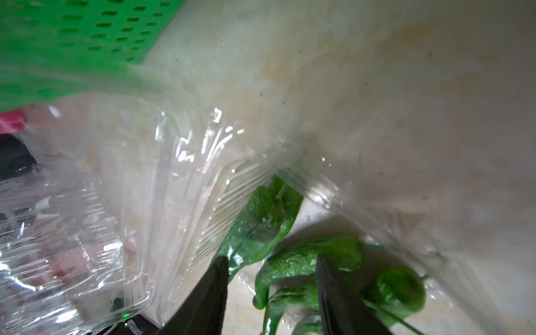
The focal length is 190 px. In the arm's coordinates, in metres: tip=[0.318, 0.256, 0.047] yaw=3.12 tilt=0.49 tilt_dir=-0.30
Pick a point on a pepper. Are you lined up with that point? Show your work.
Pepper: at (293, 262)
Where the gripper would land: (296, 226)
Gap right in the picture ≈ 0.004 m
Gap up in the picture ≈ -0.013 m
Picture right, in the arm's axes = (cos(yaw), sin(yaw)) = (cos(3.12), sin(3.12)) = (-1.000, 0.022)
Picture up, in the arm's axes = (-sin(yaw), cos(yaw)) = (-0.022, -1.000)
Move = gap right × picture right + gap up × picture up = 0.004 × (-1.000, 0.022) + (-0.013) × (-0.022, -1.000) = (-0.004, 0.013) m
New position = tip + move = (0.318, 0.256) + (-0.004, 0.013) = (0.314, 0.269) m
Distance to move = √((-0.004)² + 0.013²) = 0.014 m
Lined up (within 0.02 m)? 0.014 < 0.02, so yes
